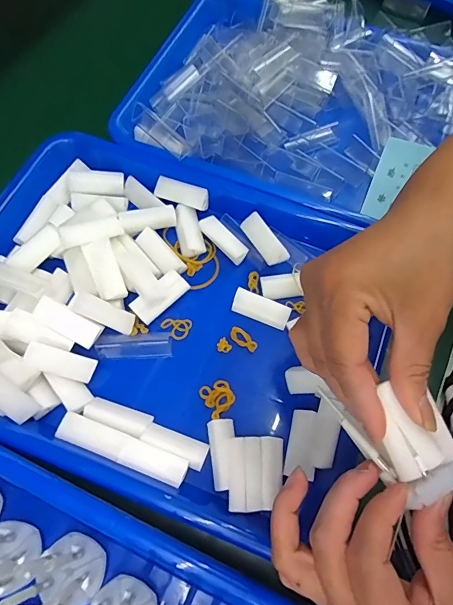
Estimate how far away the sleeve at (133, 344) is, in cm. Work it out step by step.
Endpoints: (94, 345), (172, 345)
True span ~ 6.0 cm
Span in pixels = 172 - 94 = 78 px
Focal length ~ 400 px
Depth = focal length * true span / span in pixels = 400 * 6.0 / 78 = 30.8 cm
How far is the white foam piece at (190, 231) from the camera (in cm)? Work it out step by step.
Endpoints: (181, 204), (193, 257)
True span ~ 4.7 cm
Span in pixels = sqrt((193 - 181)**2 + (257 - 204)**2) = 54 px
Depth = focal length * true span / span in pixels = 400 * 4.7 / 54 = 34.8 cm
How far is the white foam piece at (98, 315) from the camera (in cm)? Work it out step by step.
Endpoints: (71, 298), (133, 327)
True span ~ 5.0 cm
Span in pixels = sqrt((133 - 71)**2 + (327 - 298)**2) = 68 px
Depth = focal length * true span / span in pixels = 400 * 5.0 / 68 = 29.4 cm
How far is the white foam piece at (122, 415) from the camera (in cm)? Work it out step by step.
Endpoints: (86, 404), (146, 427)
True span ~ 4.6 cm
Span in pixels = sqrt((146 - 86)**2 + (427 - 404)**2) = 64 px
Depth = focal length * true span / span in pixels = 400 * 4.6 / 64 = 28.7 cm
